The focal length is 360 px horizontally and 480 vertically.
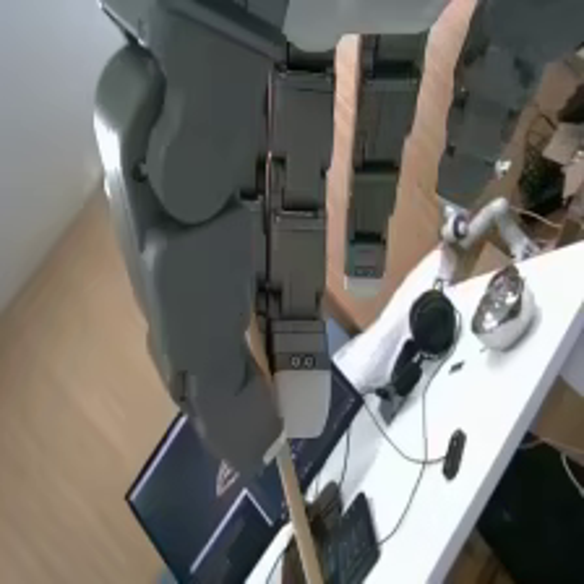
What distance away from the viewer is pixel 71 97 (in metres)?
2.017

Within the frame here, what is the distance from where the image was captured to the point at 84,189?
2509 millimetres

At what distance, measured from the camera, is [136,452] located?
8.166 feet

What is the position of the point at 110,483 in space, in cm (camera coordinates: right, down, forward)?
(-128.5, 101.1, 246.2)

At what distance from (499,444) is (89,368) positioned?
269.2 cm

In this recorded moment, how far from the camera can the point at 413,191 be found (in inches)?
100.17

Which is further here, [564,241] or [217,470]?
[564,241]

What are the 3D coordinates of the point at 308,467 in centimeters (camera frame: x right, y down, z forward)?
(3.0, 31.0, 82.7)

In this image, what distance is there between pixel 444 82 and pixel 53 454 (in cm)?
355.4

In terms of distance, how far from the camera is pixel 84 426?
2.492 metres

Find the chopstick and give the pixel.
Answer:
(303, 522)

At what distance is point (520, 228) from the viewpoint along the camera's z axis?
93.39 inches

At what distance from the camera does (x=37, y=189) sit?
86.11 inches

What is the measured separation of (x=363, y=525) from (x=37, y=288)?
2771mm

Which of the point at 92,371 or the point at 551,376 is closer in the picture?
the point at 551,376

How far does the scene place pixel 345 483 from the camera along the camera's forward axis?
0.872 meters

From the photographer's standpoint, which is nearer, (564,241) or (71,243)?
(564,241)

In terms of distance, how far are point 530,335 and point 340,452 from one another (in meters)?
0.580
